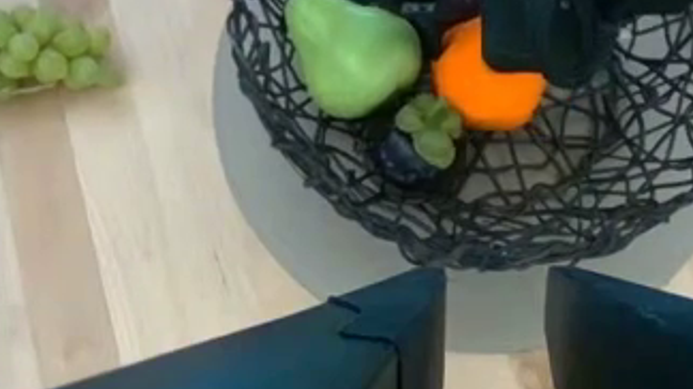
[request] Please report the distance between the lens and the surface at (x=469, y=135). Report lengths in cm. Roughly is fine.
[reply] About 47 cm.
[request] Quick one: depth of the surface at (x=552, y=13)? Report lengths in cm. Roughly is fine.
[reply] Close to 29 cm.
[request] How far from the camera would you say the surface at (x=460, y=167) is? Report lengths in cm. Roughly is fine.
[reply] That's 46 cm.
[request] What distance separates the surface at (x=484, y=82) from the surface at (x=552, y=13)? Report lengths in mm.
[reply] Just about 125 mm.
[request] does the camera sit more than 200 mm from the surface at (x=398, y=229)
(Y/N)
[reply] Y
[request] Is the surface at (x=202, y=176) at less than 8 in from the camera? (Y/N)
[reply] N
